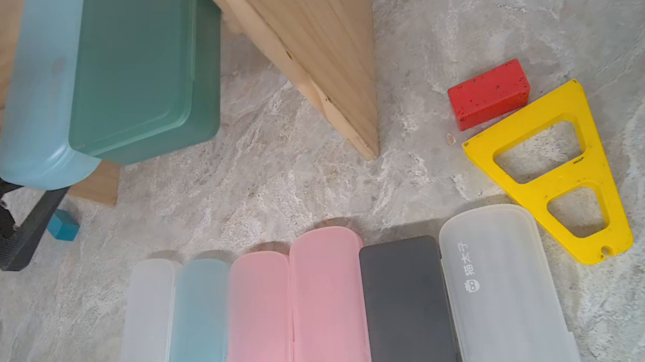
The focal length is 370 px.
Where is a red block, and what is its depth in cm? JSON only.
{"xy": [494, 92], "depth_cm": 30.5}
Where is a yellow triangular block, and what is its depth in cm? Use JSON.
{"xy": [563, 106], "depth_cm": 29.5}
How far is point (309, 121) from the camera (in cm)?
41.2
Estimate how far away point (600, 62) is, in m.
0.301
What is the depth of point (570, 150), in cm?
29.9
